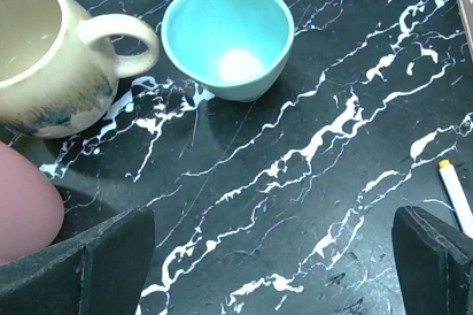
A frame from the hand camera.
Question: To slide the cup away from the centre of the photo, which side of it should you push on, right or left?
Answer: right

Question: If every pixel's x were replaced by width minus x, which side would the cup land on, right or left?
Answer: right

